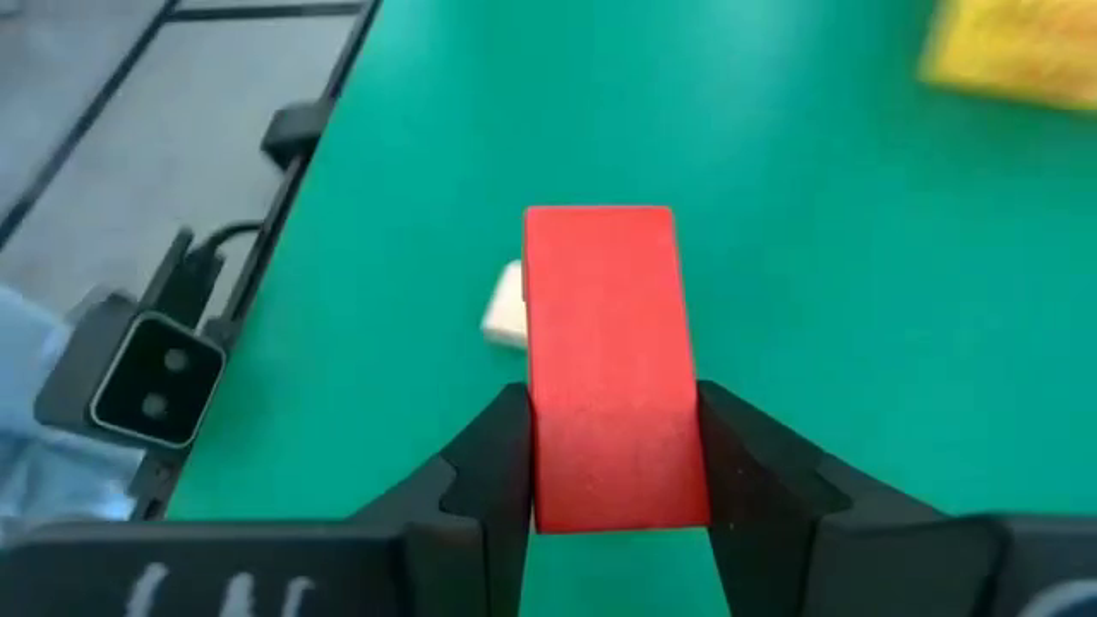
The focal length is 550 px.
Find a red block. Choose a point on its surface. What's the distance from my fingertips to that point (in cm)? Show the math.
Where the fingertips would meet: pixel (604, 405), depth ~ 10.9 cm
Red block: pixel (611, 350), depth ~ 10.3 cm
Ahead = object depth - fingertip depth = 10.3 - 10.9 = -0.6 cm
Right of the fingertips ~ 0.1 cm
Down from the fingertips ~ -1.1 cm
Total distance = sqrt(ahead**2 + right**2 + down**2) = sqrt((-0.6)**2 + 0.1**2 + (-1.1)**2) = 1.3 cm
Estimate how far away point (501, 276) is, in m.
0.24
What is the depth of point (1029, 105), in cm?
23.3
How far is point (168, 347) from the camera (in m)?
0.21
